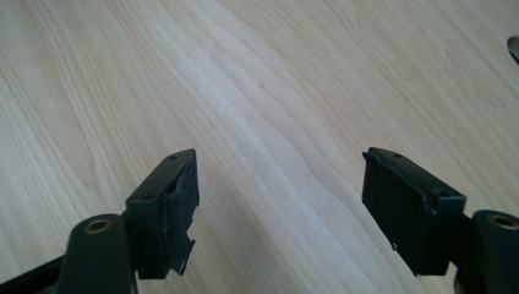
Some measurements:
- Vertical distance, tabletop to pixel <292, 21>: 0.000 meters
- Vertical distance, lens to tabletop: 0.148 meters
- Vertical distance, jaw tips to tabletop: 0.045 meters
